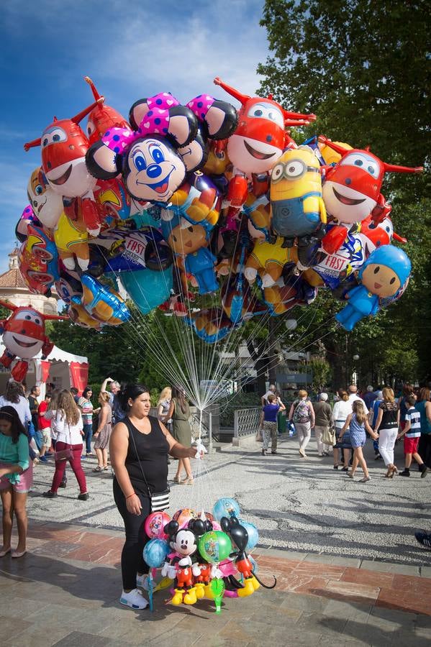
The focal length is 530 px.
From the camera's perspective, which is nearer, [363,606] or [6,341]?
[363,606]

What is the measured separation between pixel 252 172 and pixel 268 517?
4595 millimetres

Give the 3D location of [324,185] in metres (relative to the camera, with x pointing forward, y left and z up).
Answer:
(4.66, -0.96, 1.22)

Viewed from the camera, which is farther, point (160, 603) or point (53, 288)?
point (53, 288)

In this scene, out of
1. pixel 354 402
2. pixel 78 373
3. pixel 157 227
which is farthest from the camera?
pixel 78 373

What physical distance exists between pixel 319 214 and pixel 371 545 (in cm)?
380

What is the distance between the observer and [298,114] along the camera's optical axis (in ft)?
16.4

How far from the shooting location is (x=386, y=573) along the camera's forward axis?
16.1 ft

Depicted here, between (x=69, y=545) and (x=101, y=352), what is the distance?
27.6 m

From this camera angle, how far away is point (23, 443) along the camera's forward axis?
5.34m

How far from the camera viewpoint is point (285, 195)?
445 cm

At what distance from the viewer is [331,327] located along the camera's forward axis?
21750 millimetres

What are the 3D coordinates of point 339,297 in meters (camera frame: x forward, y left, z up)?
(5.61, -1.32, 0.28)

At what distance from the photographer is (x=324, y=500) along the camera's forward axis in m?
8.05

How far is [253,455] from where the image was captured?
43.6 ft

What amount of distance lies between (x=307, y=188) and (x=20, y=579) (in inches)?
169

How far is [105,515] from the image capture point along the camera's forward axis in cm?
718

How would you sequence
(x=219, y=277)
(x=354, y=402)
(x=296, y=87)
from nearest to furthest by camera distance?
(x=219, y=277) < (x=354, y=402) < (x=296, y=87)

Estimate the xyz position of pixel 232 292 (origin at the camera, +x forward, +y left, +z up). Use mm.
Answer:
(5852, -191, 338)

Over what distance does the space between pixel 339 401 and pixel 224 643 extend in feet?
26.7

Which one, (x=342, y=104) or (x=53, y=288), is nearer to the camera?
(x=53, y=288)

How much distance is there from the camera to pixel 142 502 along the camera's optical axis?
14.4 ft

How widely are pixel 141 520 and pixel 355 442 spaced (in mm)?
6010
